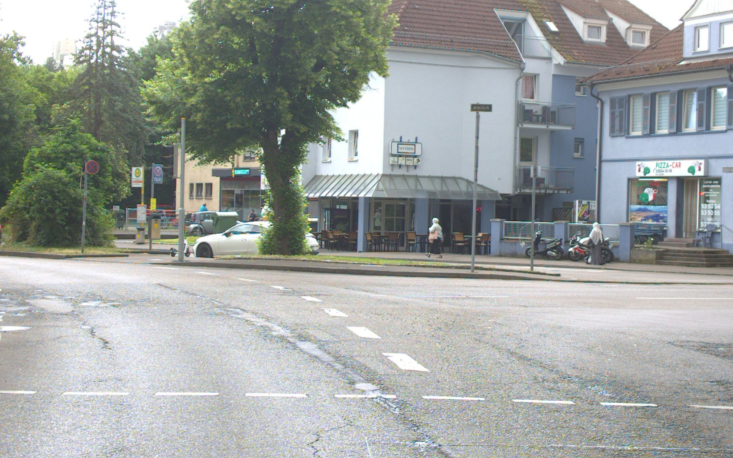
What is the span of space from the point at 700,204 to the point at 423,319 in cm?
3403

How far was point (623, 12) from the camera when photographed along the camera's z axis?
6435cm

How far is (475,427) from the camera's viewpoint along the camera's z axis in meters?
9.22

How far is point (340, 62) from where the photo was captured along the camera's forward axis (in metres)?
35.9

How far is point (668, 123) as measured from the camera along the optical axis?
51826mm

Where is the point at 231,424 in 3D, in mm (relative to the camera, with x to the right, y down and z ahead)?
(-934, 1345, 9153)

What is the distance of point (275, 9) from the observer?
36865 mm

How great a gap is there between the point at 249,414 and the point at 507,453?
2151 millimetres

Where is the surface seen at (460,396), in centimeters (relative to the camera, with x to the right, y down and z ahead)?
(77, 136, 1079)

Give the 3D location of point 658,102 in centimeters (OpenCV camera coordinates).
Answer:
(1149, -495, 5197)

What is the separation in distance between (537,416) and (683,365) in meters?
4.60

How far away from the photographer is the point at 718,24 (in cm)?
4950

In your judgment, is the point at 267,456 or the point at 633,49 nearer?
the point at 267,456

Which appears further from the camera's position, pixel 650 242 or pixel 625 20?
pixel 625 20

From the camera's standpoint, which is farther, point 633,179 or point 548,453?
point 633,179

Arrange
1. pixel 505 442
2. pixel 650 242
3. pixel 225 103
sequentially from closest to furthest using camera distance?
1. pixel 505 442
2. pixel 225 103
3. pixel 650 242

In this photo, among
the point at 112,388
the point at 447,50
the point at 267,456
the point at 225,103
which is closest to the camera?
the point at 267,456

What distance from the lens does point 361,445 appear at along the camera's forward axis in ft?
27.7

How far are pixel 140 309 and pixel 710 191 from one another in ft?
113

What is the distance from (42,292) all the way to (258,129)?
656 inches

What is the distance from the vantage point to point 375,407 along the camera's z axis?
10.1m

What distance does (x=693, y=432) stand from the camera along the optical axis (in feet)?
31.1

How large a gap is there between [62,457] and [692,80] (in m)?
45.3
